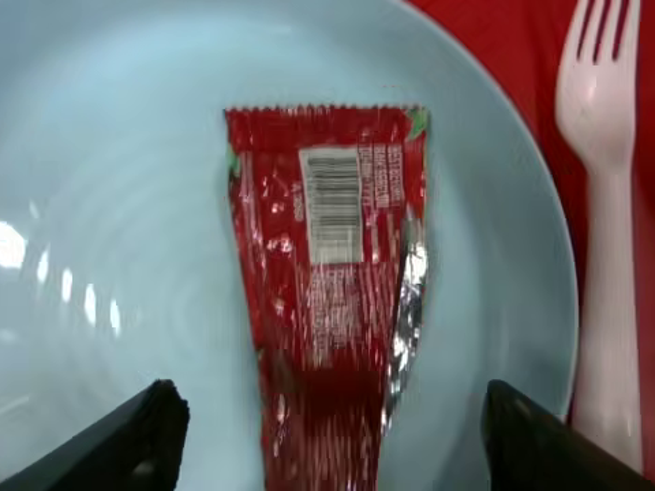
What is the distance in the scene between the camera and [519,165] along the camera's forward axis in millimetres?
129

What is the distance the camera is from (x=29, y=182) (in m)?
0.129

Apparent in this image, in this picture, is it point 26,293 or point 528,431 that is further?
point 26,293

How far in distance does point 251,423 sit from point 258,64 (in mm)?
108

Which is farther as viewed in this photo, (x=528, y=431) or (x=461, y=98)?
(x=461, y=98)

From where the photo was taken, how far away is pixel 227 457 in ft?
0.437

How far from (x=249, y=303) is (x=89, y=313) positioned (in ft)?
0.158

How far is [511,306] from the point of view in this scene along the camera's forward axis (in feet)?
0.434

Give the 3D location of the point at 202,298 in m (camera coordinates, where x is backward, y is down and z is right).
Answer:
(-0.134, 0.016, -0.038)

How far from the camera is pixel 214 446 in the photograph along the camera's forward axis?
5.24 inches

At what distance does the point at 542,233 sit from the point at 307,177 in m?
0.071

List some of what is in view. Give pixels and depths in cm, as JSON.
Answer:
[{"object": "red foil sachet", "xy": [328, 274], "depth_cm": 12.3}]

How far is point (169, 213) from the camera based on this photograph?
0.437 feet

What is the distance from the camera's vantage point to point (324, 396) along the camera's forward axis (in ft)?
0.407

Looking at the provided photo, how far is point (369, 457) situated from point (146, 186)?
0.336 ft

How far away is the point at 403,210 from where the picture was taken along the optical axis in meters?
0.126

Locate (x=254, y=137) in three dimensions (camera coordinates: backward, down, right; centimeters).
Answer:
(-12.7, -3.1, -2.1)
